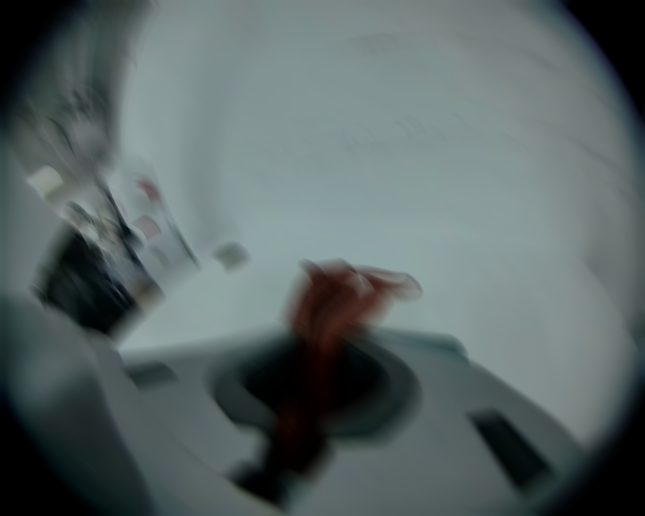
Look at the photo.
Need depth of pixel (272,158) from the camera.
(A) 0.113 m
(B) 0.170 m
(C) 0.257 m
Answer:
C
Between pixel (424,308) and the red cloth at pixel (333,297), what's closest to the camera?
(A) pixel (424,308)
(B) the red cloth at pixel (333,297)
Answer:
B
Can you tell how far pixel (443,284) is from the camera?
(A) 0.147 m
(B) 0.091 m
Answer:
A
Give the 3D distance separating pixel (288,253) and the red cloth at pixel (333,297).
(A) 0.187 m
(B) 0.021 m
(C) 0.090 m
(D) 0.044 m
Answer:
A
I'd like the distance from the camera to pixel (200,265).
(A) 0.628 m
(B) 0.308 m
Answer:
B
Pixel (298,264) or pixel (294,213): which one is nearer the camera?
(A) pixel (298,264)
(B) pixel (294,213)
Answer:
A
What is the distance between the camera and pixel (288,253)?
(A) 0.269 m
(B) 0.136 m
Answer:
A
